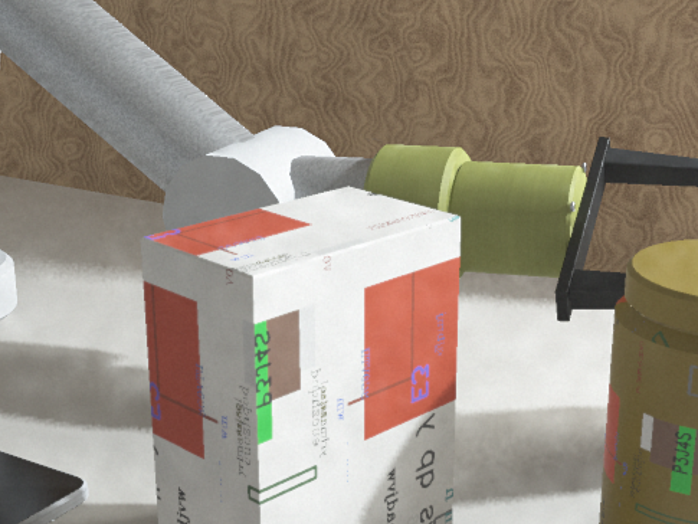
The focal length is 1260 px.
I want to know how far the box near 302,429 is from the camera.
The box near 302,429 has a depth from the camera of 43.1 centimeters.

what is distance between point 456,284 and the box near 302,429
Straight-line distance, point 456,284 to the box near 302,429: 8.5 centimeters.

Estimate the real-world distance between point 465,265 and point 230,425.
The vector from point 465,265 to point 230,425 has a length of 24.0 centimeters.

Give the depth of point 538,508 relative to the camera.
From where the picture was taken, point 538,508 is about 58.5 centimeters away.

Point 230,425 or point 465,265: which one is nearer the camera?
Between point 230,425 and point 465,265, the lens is nearest to point 230,425.

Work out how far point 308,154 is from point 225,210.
The distance of point 308,154 from point 225,210 is about 6.1 centimeters.

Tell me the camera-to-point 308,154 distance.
The z-distance from the camera to point 308,154 is 68.7 centimeters.

